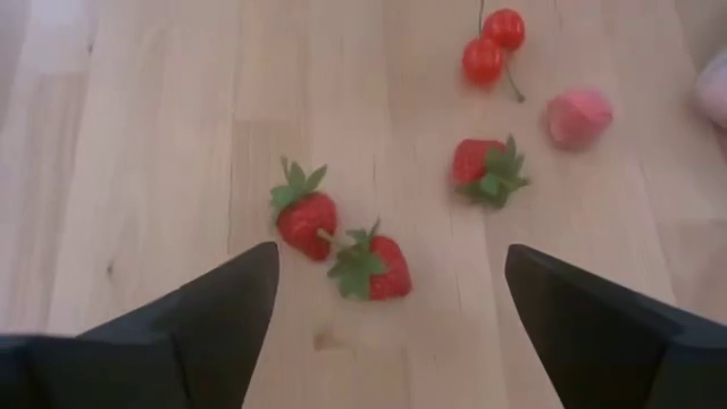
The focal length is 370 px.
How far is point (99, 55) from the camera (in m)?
0.242
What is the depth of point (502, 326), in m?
0.191
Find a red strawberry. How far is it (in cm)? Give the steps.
Position in the image: (369, 270)
Endpoints: (355, 231), (377, 299)
Size in pixels = sqrt((377 - 355)**2 + (299 - 231)**2) = 71 px
True size ~ 3.5 cm
Depth = focal length * true size / size in pixels = 370 * 3.5 / 71 = 18.2 cm
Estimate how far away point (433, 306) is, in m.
0.195
